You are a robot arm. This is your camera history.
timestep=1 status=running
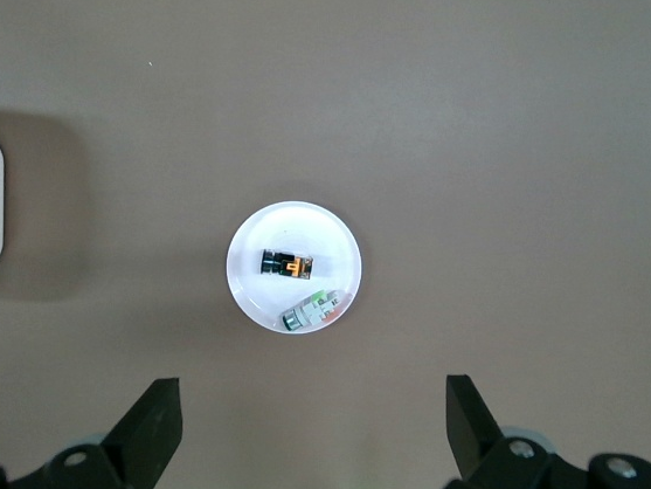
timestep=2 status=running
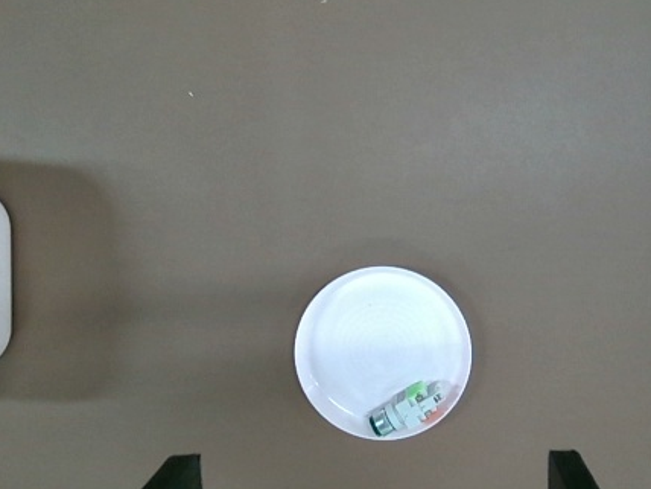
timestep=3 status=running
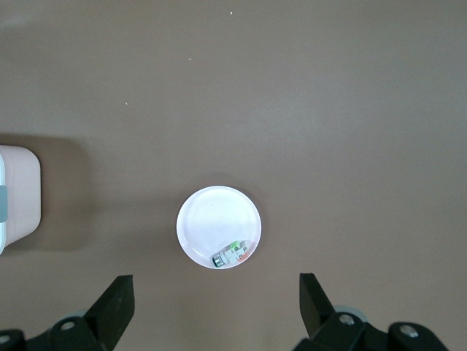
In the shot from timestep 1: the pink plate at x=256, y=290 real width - 18.6 cm.
